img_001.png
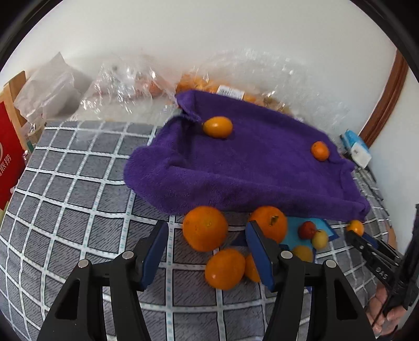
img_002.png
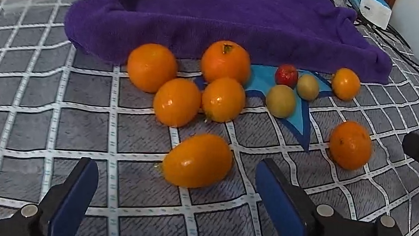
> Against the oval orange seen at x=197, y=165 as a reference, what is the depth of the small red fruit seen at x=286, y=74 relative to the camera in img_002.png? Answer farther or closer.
farther
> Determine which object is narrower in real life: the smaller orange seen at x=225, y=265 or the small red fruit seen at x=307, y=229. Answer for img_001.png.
the small red fruit
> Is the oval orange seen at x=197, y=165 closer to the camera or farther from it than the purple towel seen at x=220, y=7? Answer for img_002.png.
closer
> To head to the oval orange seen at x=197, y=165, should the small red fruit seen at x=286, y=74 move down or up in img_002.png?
down
